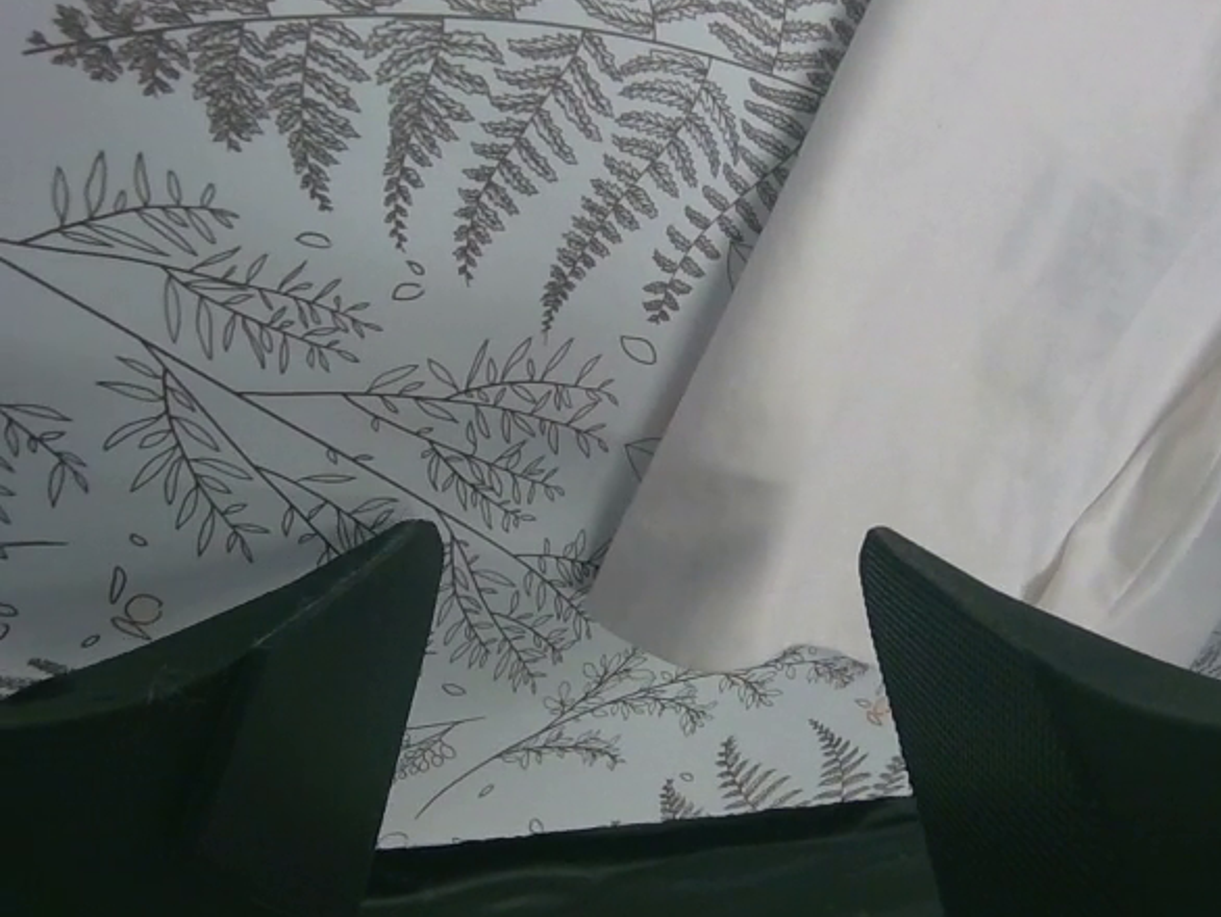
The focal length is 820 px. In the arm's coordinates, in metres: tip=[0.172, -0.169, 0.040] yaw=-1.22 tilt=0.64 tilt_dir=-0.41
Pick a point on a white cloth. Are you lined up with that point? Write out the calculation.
White cloth: at (1026, 334)
Going straight down, the gripper lands at: (587, 485)
Gap right in the image ~ 0.119 m
Gap up in the image ~ 0.018 m
Image right, in the arm's axes = (cos(yaw), sin(yaw)) = (cos(-1.22), sin(-1.22)) = (0.344, -0.939)
Image up, in the arm's axes = (-sin(yaw), cos(yaw)) = (0.939, 0.344)
Move = gap right * image right + gap up * image up = 0.119 * (0.344, -0.939) + 0.018 * (0.939, 0.344) = (0.058, -0.106) m
Target = tip + move = (0.172, -0.169) + (0.058, -0.106) = (0.230, -0.275) m
Distance to move = sqrt(0.058**2 + (-0.106)**2) = 0.121 m
Lined up (within 0.02 m)? 0.121 >= 0.02, so no
